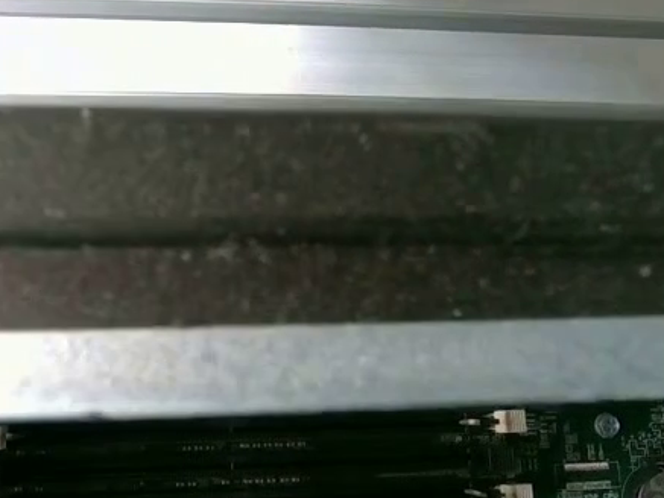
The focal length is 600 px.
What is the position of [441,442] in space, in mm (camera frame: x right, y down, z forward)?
(33, 59, 180)

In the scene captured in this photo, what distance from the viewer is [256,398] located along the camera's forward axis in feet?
0.113

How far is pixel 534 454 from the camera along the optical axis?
7.35 inches

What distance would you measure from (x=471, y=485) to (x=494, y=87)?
0.153 m

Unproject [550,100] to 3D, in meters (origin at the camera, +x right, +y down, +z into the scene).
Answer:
(0.087, -0.058, 0.249)

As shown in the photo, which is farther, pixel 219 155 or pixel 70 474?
pixel 70 474

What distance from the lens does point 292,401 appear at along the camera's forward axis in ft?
0.114

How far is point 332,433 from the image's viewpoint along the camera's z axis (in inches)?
6.94

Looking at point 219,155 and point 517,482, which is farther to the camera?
point 517,482

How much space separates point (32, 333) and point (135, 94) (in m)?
0.207

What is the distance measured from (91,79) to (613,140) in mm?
217

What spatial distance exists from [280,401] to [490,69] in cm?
23.7

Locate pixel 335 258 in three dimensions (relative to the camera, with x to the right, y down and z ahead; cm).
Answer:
(0.0, 0.1, 3.7)

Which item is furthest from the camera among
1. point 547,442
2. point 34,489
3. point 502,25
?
point 502,25

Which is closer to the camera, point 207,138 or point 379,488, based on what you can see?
point 207,138

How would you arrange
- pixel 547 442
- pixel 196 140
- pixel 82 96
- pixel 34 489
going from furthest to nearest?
pixel 82 96
pixel 547 442
pixel 34 489
pixel 196 140

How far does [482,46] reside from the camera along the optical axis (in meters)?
0.251

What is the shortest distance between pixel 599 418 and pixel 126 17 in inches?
8.58

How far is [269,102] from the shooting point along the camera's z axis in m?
0.231

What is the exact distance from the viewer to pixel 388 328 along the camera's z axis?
0.120 ft

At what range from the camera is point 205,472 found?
0.549 feet

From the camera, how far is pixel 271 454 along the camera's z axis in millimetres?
172

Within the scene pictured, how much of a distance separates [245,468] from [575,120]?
15.3 cm
